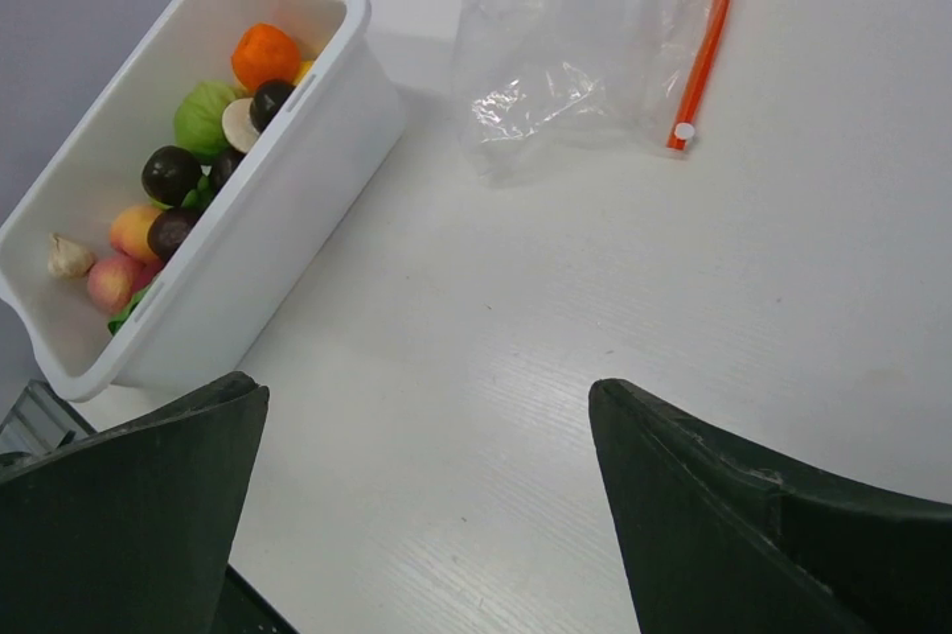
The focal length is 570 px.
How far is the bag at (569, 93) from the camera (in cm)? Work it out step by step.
Real span ≈ 24.0 cm
Edge pixels: (452, 93), (702, 93)
Apparent span = 702 − 452 = 250 px
Distance = focal length × real span / apparent span = 570 × 24.0 / 250 = 54.7 cm
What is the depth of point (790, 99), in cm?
43.0
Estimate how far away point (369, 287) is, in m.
0.547
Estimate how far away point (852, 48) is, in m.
0.423
